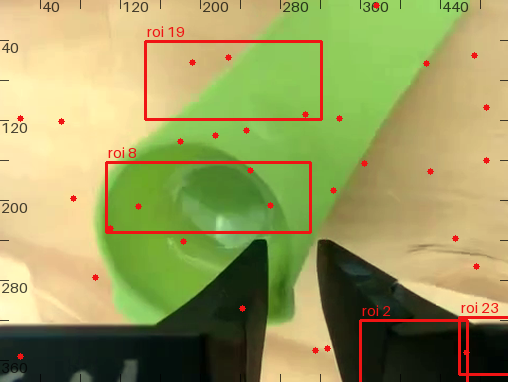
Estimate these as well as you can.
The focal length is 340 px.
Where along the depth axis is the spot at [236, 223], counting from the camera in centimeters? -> 12.7 centimetres
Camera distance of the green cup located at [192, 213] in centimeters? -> 12.9 centimetres
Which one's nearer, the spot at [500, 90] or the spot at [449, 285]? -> the spot at [500, 90]
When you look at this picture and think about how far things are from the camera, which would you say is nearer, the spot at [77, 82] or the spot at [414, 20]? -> the spot at [414, 20]
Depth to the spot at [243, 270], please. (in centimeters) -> 7.9 centimetres
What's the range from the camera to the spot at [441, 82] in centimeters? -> 9.3 centimetres
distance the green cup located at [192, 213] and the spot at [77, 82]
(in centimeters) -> 6.8 centimetres
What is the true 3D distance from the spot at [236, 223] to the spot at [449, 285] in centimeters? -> 7.6 centimetres
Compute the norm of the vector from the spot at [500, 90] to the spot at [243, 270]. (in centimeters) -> 8.3 centimetres
